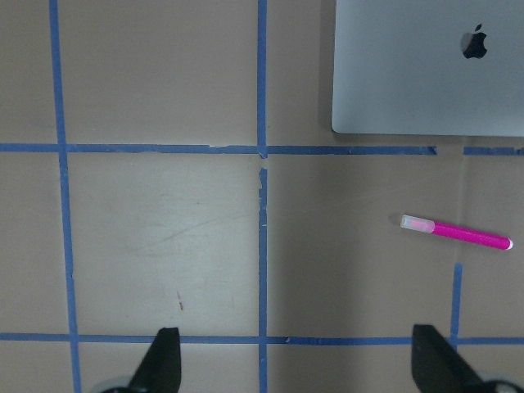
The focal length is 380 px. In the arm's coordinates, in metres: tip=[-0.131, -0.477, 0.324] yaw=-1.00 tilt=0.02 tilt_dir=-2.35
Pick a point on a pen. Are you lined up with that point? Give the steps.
Pen: at (486, 239)
Spot straight below the gripper: (272, 209)
Gap right in the picture ≈ 0.271 m
Gap up in the picture ≈ -0.039 m
Picture right, in the arm's axes = (cos(yaw), sin(yaw)) = (cos(-1.00), sin(-1.00)) = (0.540, -0.841)
Picture up, in the arm's axes = (-sin(yaw), cos(yaw)) = (0.841, 0.540)
Move = gap right × picture right + gap up × picture up = 0.271 × (0.540, -0.841) + (-0.039) × (0.841, 0.540) = (0.114, -0.249) m
Target = tip + move = (-0.131, -0.477) + (0.114, -0.249) = (-0.017, -0.726) m
Distance to move = √(0.114² + (-0.249)²) = 0.274 m
Lined up (within 0.02 m)? 0.274 ≥ 0.02, so no
